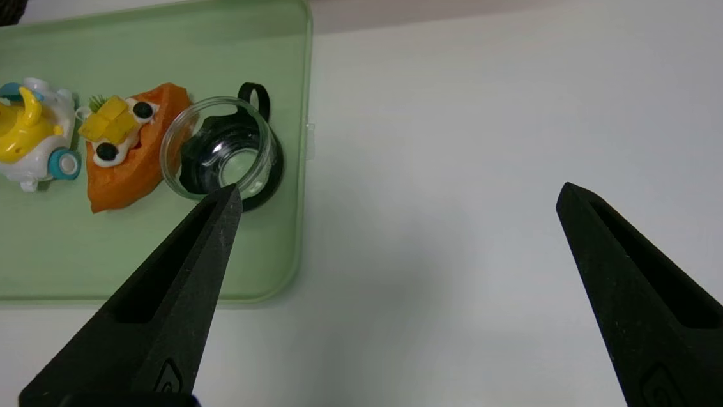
**Question:** Tell me which of point 483,309 and point 294,99 sits nearer to the lens.
A. point 483,309
B. point 294,99
**Answer:** A

**Question:** Point 719,239 is how far from the camera?
A. 184 cm
B. 49 cm
C. 25 cm
D. 95 cm
**Answer:** C

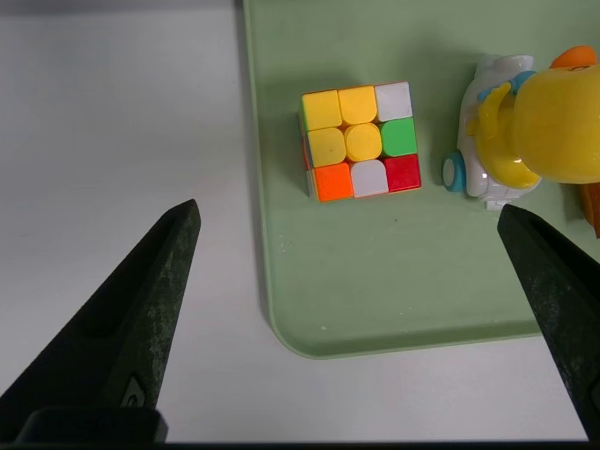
**Question:** Tell me which of point 184,251 and point 387,377 sits nearer to the lens.
A. point 387,377
B. point 184,251
**Answer:** B

**Question:** Point 547,94 is how far from the camera?
A. 17 cm
B. 8 cm
**Answer:** A

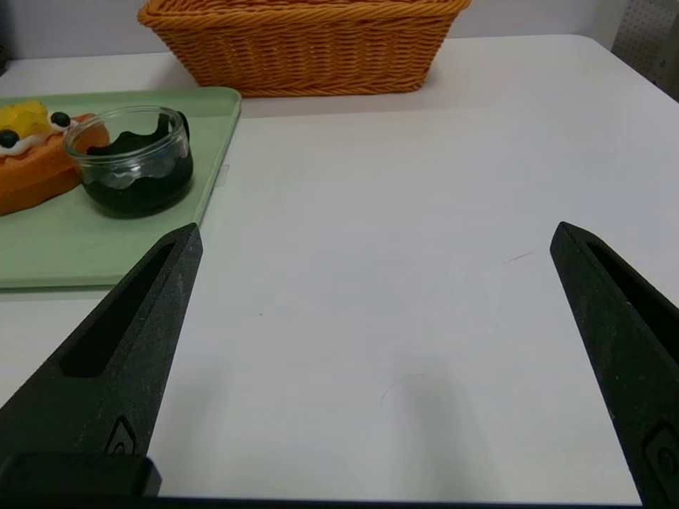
**Question:** Tell me which of point 365,294 and point 404,180 sits nearer to the lens.
A. point 365,294
B. point 404,180
**Answer:** A

**Question:** Point 426,270 is how far from the camera?
A. 6 cm
B. 12 cm
C. 27 cm
D. 59 cm
**Answer:** C

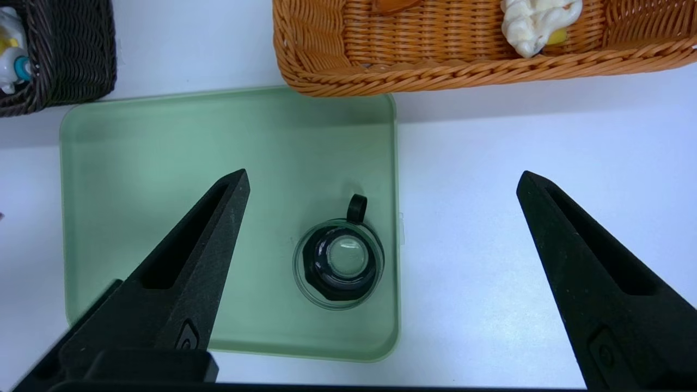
**Question:** Tell me which of point 505,65 and point 90,132 sits nearer to the lens.
A. point 90,132
B. point 505,65
**Answer:** B

**Question:** Point 623,36 is how far from the camera?
A. 15 cm
B. 27 cm
C. 5 cm
D. 9 cm
**Answer:** B

